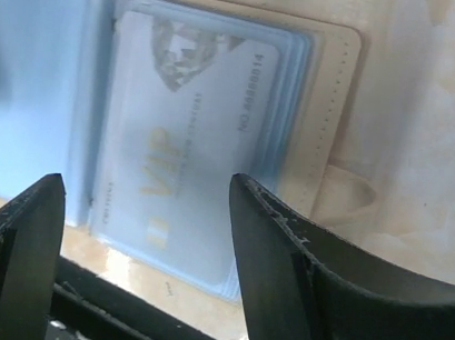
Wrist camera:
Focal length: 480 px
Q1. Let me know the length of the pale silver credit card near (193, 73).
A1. It's 8.9 centimetres long.

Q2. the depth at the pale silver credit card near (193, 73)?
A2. Roughly 16.2 centimetres from the viewpoint.

